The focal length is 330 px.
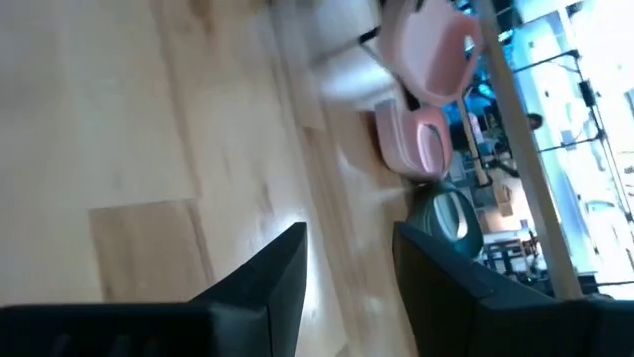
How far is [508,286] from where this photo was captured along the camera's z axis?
0.062m

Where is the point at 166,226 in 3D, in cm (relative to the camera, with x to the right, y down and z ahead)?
(-5.5, 1.7, 11.8)

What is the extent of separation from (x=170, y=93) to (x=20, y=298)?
85 millimetres

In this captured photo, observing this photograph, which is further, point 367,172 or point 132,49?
point 367,172

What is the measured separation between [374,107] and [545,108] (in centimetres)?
378.8

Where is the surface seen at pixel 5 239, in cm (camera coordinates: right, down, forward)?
(-7.7, 1.5, 8.0)

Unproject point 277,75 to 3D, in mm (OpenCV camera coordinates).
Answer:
(-26, -68, 214)

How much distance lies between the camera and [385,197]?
13.65 inches

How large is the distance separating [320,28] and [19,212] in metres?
0.278

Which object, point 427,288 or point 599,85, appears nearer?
point 427,288

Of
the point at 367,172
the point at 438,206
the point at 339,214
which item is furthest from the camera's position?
the point at 438,206

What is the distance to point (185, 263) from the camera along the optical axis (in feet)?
0.398

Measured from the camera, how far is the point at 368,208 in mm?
295

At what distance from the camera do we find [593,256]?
3170 mm

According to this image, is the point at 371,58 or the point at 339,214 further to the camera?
the point at 371,58

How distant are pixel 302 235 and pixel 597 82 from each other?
426.0 centimetres

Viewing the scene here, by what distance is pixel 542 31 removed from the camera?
3.320m

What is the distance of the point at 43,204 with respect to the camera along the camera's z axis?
8.9 cm

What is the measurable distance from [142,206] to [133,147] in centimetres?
2.1

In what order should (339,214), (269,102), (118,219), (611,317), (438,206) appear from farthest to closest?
(438,206)
(339,214)
(269,102)
(118,219)
(611,317)

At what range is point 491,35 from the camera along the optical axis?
1.185 feet

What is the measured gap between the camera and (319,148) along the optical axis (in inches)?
9.48

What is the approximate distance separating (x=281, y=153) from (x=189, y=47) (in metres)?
0.074
